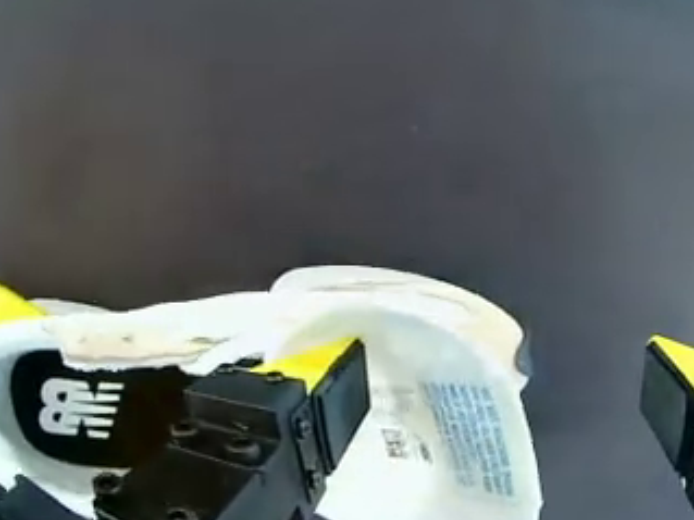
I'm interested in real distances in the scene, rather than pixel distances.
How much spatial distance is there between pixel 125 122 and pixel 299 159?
0.360 ft

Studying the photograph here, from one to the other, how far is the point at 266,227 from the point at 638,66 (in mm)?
268

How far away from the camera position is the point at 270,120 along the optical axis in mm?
242

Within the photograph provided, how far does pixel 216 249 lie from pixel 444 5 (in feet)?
0.640

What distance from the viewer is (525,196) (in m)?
0.246

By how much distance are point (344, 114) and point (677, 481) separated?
345 mm

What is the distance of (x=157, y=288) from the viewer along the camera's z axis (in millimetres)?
240

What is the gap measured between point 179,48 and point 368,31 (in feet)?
0.379

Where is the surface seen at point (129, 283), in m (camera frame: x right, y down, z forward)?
(-0.125, 0.018, 0.239)

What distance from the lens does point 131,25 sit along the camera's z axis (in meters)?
0.238

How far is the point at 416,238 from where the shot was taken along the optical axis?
244 mm

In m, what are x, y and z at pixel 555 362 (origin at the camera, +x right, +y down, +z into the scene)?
(0.118, 0.064, 0.247)

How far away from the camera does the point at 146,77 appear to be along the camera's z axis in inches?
9.41

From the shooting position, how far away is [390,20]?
0.799 ft

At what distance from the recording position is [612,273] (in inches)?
9.77

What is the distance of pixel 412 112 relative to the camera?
244 millimetres

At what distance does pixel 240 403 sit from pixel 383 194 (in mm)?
177

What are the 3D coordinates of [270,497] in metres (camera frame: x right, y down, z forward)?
(-0.017, 0.042, 0.074)
